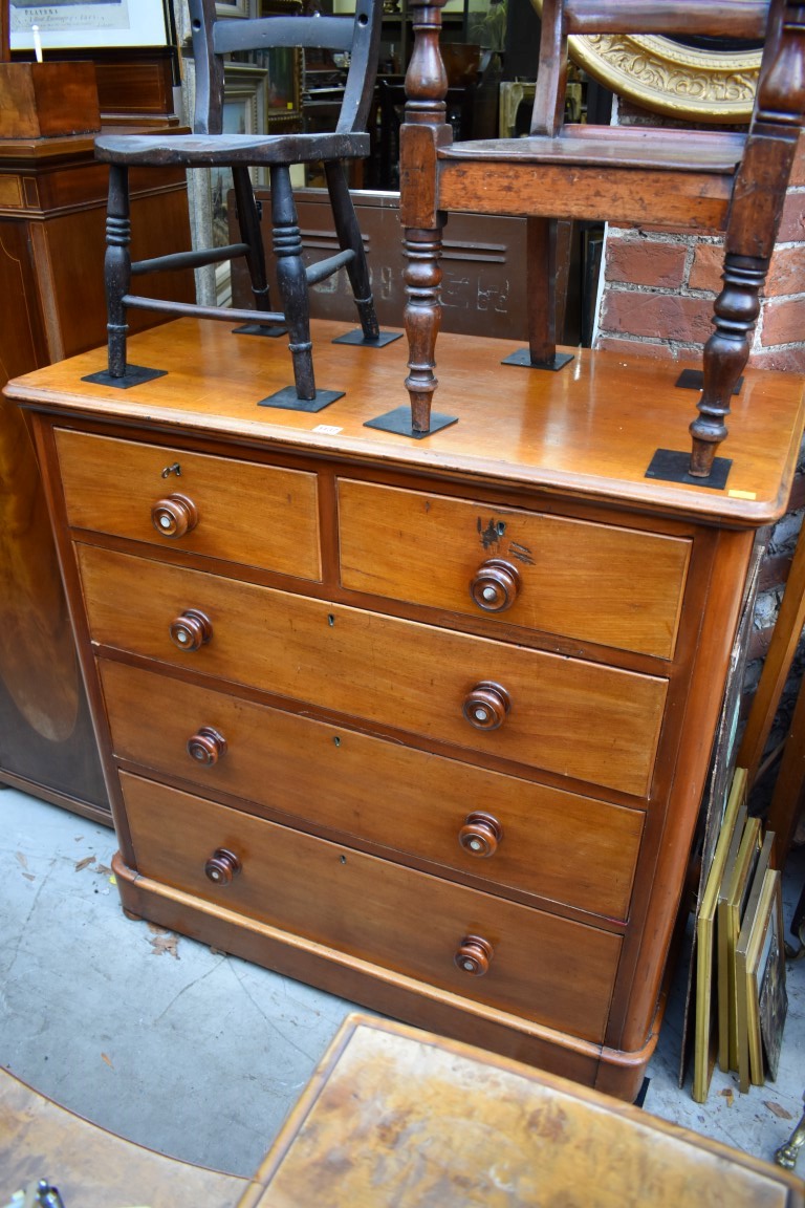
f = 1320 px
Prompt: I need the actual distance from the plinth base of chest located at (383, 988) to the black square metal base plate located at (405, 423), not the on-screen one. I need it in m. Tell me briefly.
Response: Estimated: 1.00 meters.

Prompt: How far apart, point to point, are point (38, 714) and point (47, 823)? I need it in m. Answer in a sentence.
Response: It's about 0.28 meters.

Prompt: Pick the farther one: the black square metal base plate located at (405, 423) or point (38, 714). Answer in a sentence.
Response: The more distant is point (38, 714).

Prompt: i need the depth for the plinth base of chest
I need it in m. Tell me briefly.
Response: Looks like 2.26 meters.

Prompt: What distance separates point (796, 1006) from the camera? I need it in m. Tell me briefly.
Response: Roughly 2.34 meters.

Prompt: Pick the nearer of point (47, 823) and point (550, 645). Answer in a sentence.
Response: Pretty sure it's point (550, 645).

